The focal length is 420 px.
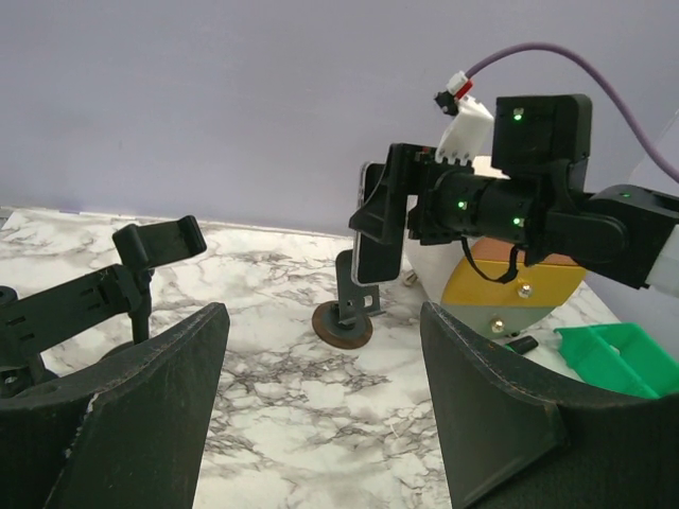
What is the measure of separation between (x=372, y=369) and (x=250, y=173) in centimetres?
38.6

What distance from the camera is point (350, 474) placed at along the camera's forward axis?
1.506ft

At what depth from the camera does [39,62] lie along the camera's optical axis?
55.5cm

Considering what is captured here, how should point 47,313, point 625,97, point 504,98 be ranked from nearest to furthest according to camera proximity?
point 47,313
point 504,98
point 625,97

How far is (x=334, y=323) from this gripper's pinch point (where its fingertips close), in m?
0.476

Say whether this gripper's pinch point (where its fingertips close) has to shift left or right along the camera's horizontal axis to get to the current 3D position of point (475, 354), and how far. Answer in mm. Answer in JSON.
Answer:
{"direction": "right", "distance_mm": 37}

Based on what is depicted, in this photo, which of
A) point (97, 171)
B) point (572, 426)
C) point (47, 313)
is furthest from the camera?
point (97, 171)

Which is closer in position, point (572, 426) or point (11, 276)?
point (572, 426)

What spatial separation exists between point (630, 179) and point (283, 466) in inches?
35.07

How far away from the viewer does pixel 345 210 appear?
0.800 meters

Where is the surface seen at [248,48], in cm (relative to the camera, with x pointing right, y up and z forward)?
(-13.4, 30.1, 58.8)

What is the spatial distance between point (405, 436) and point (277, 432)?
0.521ft

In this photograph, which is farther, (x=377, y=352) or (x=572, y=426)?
(x=377, y=352)

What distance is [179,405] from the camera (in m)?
0.104

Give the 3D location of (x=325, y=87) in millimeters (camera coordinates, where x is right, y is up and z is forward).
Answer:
(-28, 267, 643)

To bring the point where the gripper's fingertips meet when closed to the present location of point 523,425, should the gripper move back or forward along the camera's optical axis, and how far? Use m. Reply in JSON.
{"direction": "back", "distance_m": 0.084}

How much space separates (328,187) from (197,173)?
22.7 cm

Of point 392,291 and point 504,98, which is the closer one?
point 504,98

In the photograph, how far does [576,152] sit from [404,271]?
494mm

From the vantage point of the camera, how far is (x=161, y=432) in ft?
0.309

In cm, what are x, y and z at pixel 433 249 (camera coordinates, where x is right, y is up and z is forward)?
(13.2, 1.5, 60.9)

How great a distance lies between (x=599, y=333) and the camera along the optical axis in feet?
2.312

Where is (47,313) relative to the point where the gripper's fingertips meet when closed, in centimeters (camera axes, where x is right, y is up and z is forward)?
(-14.2, -0.8, 5.8)

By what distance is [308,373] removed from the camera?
1.800ft

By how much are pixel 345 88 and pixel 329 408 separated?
1.552 ft

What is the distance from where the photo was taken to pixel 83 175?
26.16 inches

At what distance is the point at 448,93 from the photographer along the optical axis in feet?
1.312
